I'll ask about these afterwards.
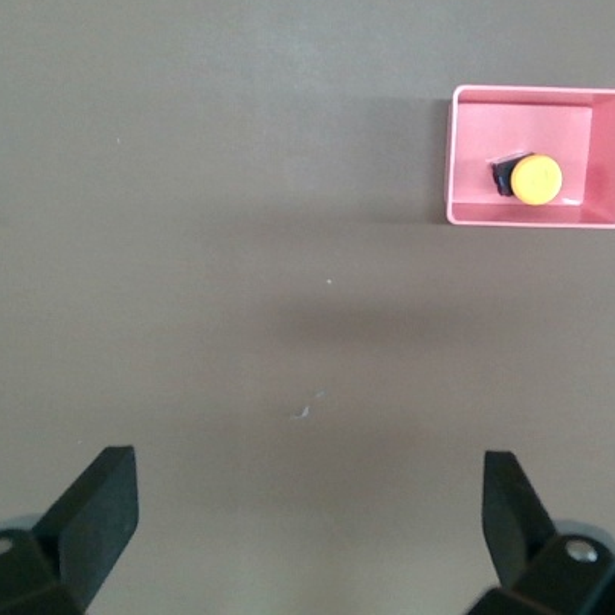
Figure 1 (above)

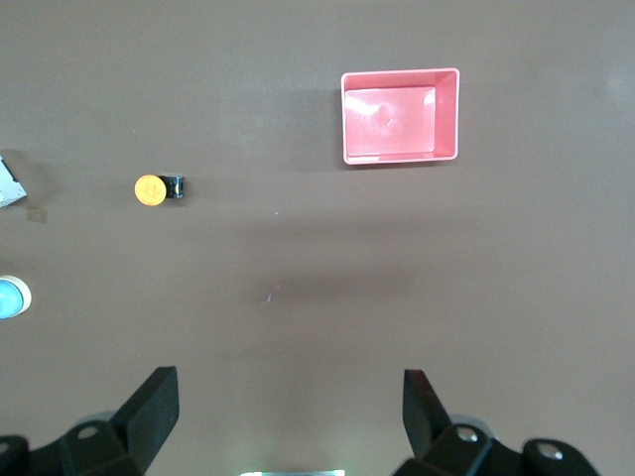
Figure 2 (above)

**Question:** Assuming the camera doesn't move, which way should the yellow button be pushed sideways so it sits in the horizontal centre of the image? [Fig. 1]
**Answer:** left

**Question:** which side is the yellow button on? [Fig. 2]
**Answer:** left

